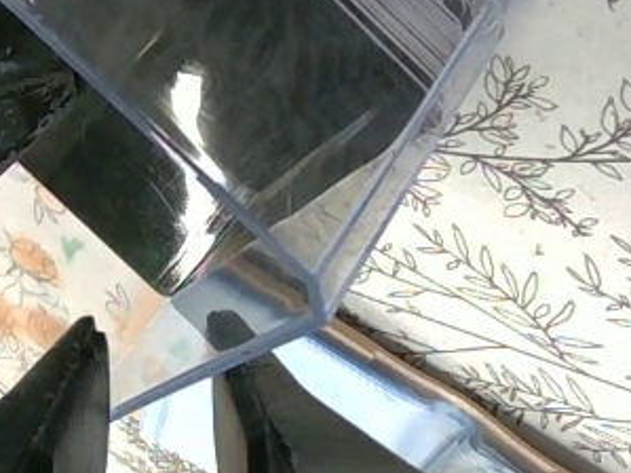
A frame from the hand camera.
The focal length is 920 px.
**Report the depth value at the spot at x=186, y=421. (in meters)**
Looks like 0.284 m.

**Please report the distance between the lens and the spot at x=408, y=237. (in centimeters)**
18.1 cm.

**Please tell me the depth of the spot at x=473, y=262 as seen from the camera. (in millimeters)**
Around 178 mm.

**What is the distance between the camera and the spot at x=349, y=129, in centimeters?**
It's 10.9 cm away.

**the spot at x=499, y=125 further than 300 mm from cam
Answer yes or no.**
no

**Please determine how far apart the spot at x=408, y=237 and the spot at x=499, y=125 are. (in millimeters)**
Straight line: 35 mm.

